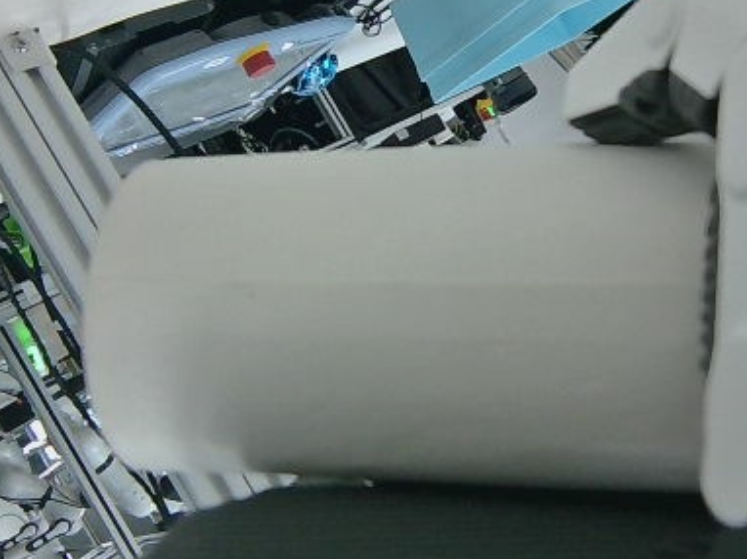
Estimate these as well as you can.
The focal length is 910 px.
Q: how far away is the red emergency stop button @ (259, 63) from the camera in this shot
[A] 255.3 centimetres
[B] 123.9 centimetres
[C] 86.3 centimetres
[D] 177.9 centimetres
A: C
